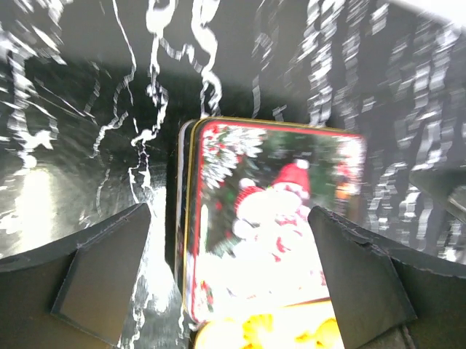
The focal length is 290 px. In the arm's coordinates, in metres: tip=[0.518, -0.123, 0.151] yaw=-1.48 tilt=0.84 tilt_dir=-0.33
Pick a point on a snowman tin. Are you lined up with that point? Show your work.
Snowman tin: at (271, 214)
Spot straight below the gripper: (188, 190)
Gap right in the image ≈ 0.070 m
Gap up in the image ≈ -0.023 m
Image right, in the arm's axes = (cos(yaw), sin(yaw)) = (cos(-1.48), sin(-1.48)) = (0.091, -0.996)
Image up, in the arm's axes = (-sin(yaw), cos(yaw)) = (0.996, 0.091)
Move = gap right · image right + gap up · image up = 0.070 · (0.091, -0.996) + (-0.023) · (0.996, 0.091) = (-0.017, -0.072) m
Target = tip + move = (0.518, -0.123) + (-0.017, -0.072) = (0.501, -0.195) m
Length of the move = √((-0.017)² + (-0.072)²) = 0.074 m
Lined up (within 0.02 m)? 0.074 ≥ 0.02, so no
